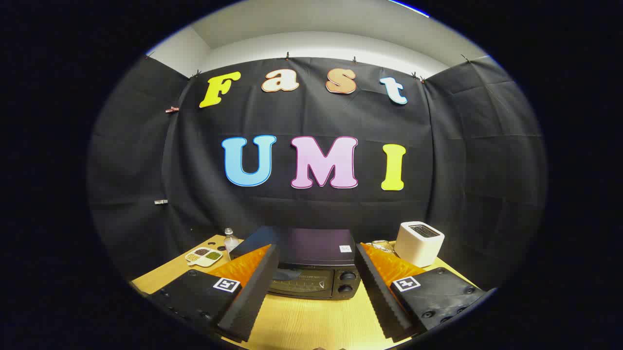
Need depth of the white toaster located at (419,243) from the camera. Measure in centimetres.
roughly 41.9 centimetres
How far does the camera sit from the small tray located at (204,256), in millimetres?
roughly 468 millimetres
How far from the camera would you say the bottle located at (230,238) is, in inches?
roughly 17.9 inches
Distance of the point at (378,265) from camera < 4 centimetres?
no
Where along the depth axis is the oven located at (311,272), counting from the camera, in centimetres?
roughly 30.0 centimetres
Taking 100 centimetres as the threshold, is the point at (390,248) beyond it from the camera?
no
